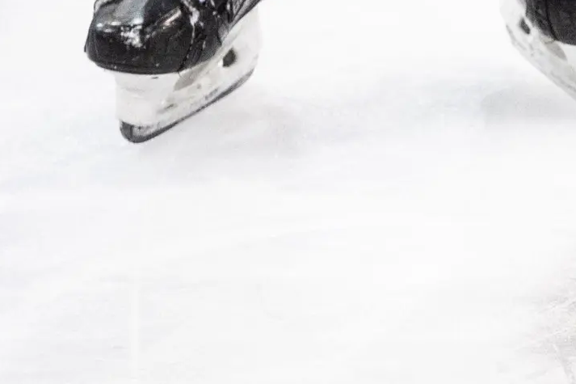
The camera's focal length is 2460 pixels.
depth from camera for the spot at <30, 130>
The estimated depth of the spot at <30, 130> from the camera is 2.47 metres.

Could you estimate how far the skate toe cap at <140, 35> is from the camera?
The z-distance from the camera to the skate toe cap at <140, 35> is 2.33 metres.

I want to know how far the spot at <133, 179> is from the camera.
The distance from the camera to the spot at <133, 179> is 2.32 metres.

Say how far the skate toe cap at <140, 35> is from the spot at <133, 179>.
Taking depth into account, the skate toe cap at <140, 35> and the spot at <133, 179> are 0.14 metres apart.

